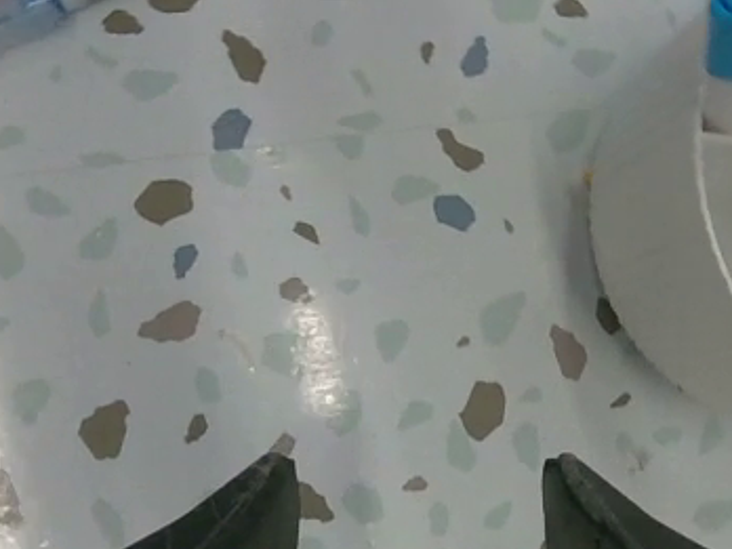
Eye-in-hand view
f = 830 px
Q: How far away does the point at column 13, row 303 sit from the point where this was shot?
A: Estimated at 273 millimetres.
Q: What is the depth value of the point at column 421, row 320?
A: It's about 291 millimetres away.
Q: Determine whether the point at column 665, row 173 is located at a distance greater than 100 millimetres from the camera.
A: yes
Q: Which one's nearer, the point at column 470, row 95 or the point at column 276, row 524?
A: That's the point at column 276, row 524.
